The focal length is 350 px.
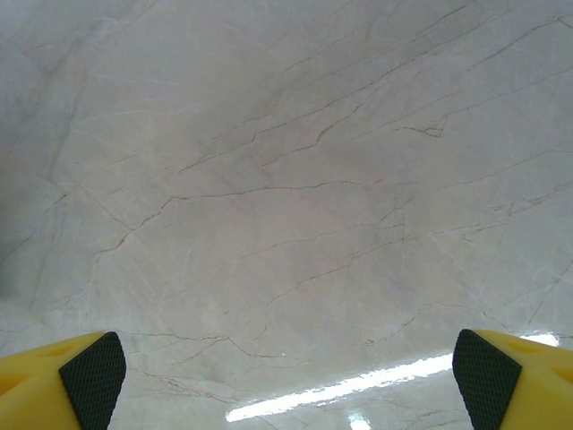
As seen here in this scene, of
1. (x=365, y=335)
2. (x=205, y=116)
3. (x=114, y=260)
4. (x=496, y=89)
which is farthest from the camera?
(x=114, y=260)

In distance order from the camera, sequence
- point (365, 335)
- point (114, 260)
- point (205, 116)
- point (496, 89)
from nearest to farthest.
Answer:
point (496, 89)
point (365, 335)
point (205, 116)
point (114, 260)

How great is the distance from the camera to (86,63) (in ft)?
0.726

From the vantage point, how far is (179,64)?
0.661 ft

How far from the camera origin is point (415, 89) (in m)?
0.164

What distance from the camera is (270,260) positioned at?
18.9 cm

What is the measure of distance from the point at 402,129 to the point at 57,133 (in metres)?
0.216

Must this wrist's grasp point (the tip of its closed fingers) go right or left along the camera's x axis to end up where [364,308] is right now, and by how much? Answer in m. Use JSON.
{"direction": "right", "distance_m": 0.040}

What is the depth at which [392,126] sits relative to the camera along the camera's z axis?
16.8 cm

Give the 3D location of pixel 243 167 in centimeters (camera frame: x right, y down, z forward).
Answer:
(-2.1, -2.6, 19.2)

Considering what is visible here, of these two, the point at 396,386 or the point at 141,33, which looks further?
the point at 141,33

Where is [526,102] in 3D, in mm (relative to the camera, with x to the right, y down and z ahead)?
(106, -49, 151)

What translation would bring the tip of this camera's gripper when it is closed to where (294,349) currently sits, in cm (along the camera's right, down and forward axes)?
(0.5, 3.6, 9.4)

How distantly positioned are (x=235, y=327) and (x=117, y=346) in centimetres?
11.1

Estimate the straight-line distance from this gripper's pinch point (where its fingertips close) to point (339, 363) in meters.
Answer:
0.099

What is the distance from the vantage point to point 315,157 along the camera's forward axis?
18.0 cm

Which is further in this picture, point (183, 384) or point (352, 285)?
point (183, 384)

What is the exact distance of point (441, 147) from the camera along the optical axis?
16.2cm

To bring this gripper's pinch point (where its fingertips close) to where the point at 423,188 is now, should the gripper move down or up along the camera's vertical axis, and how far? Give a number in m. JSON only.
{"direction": "up", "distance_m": 0.048}

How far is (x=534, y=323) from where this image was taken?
153mm

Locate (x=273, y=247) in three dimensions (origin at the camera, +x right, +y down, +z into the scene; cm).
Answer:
(-0.5, 1.7, 18.8)

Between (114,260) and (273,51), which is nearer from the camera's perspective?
(273,51)

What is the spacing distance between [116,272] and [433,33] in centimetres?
21.9

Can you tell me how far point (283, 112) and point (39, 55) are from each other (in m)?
0.178

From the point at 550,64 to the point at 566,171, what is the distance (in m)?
0.046

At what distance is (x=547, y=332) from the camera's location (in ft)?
0.497

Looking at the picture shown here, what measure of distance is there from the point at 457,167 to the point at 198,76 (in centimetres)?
14.5
